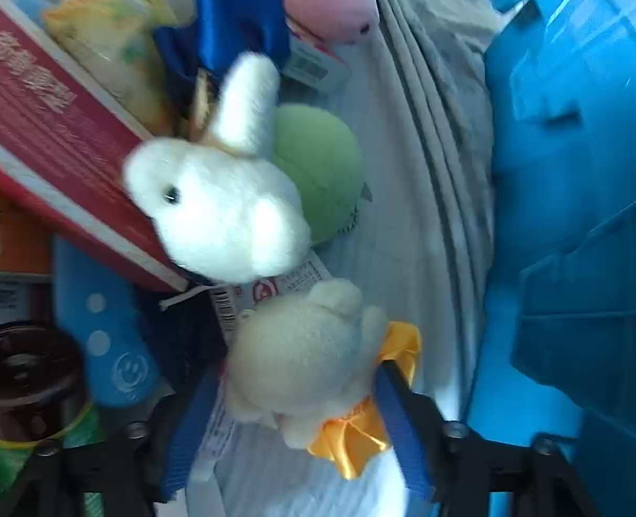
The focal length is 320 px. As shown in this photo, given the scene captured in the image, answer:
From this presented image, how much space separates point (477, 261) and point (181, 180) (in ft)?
0.589

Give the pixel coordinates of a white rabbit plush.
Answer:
[224, 215]

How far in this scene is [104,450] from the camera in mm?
57

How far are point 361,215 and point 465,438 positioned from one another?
4.74 inches

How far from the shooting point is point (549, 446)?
62 mm

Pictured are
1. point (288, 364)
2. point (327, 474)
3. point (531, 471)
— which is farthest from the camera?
point (327, 474)

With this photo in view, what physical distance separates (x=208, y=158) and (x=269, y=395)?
0.075 m

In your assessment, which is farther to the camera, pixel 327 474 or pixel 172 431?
pixel 327 474

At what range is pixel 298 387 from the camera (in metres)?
0.097

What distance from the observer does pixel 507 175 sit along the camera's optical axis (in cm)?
19.7

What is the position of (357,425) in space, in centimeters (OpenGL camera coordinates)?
(1.5, -6.0, -10.6)

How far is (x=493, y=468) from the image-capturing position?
0.198 feet

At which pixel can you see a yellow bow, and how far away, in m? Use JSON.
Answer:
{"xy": [355, 437], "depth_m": 0.107}

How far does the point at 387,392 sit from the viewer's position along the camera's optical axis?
99 millimetres

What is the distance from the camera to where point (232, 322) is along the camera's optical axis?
0.108m

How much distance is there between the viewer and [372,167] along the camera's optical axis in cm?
17.4

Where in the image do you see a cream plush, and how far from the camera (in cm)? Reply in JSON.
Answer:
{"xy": [308, 358], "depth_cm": 9.7}

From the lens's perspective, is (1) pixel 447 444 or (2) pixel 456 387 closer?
(1) pixel 447 444

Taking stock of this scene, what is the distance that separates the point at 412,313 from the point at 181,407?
5.04 inches

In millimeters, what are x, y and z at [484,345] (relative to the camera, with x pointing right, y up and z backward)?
(104, -52, -177)

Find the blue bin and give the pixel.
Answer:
(607, 236)
